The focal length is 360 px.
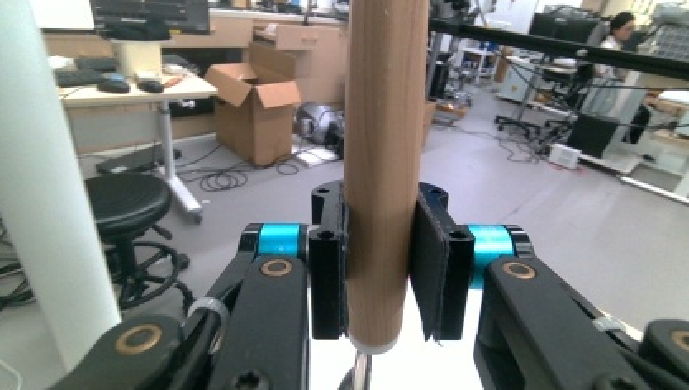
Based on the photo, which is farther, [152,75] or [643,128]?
[643,128]

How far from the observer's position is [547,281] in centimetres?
6.8

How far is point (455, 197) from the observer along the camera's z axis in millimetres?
2236

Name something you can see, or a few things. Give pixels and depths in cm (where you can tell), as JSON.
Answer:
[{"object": "pole", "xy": [42, 177]}, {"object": "handle", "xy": [385, 162], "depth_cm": 8.6}]

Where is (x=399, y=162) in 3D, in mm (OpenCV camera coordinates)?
(13, -8, 86)

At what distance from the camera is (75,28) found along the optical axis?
1312mm

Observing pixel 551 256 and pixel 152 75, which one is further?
pixel 551 256

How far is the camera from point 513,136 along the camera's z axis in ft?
11.429

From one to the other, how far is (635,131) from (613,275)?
7.740 ft

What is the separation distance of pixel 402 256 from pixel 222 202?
1.891 m

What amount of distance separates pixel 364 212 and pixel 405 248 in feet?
0.050

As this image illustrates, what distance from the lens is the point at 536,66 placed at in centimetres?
359.5

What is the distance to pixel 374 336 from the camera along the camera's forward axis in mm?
98

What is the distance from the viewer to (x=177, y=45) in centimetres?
227.3

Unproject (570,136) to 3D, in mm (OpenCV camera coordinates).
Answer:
(1952, -506, 3085)

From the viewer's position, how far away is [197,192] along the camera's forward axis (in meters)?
1.923

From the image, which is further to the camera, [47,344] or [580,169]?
[580,169]

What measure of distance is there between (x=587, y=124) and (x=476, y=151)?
950 mm
